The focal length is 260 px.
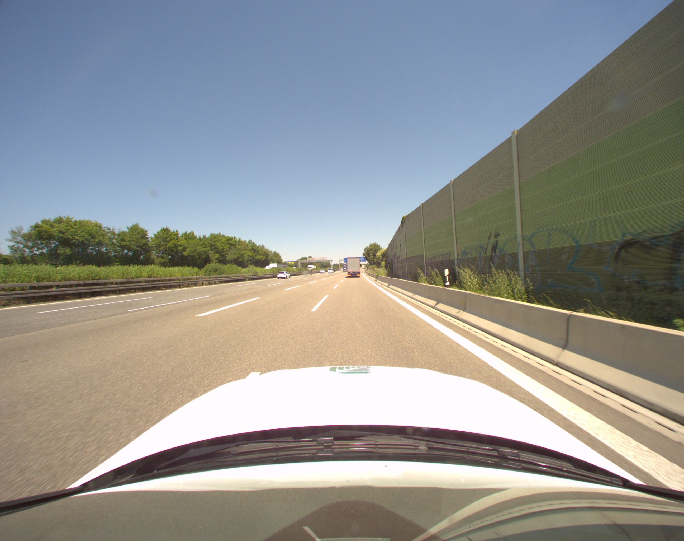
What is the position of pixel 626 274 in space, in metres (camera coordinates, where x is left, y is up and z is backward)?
(-5.16, -0.09, -4.73)

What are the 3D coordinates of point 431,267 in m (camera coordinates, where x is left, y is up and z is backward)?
(-4.84, 0.05, -14.54)

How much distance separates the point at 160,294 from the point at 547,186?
79.5 ft

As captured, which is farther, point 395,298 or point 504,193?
point 395,298

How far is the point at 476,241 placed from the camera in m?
9.85

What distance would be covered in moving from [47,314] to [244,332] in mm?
10456

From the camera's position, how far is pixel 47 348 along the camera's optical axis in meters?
5.65

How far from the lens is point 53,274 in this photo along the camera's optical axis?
598 inches

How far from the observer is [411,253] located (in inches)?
710

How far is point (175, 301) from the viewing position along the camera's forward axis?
14431 mm

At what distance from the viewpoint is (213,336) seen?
6.31 meters

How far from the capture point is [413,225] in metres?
17.4

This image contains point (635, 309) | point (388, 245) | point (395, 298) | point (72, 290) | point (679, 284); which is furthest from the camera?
point (388, 245)

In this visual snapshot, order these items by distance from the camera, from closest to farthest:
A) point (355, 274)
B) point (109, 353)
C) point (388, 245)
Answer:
point (109, 353) < point (388, 245) < point (355, 274)

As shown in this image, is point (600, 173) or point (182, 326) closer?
point (600, 173)

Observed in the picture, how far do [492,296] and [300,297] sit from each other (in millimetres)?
10326

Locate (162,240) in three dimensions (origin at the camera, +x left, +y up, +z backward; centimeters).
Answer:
(4103, 620, -5688)

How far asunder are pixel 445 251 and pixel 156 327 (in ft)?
39.0

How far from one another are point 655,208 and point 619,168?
1.00 meters

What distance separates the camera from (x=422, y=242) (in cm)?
1564

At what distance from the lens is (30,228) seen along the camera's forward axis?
1340 inches

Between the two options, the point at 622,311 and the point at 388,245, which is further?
the point at 388,245

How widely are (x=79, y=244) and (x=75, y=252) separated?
1791 millimetres
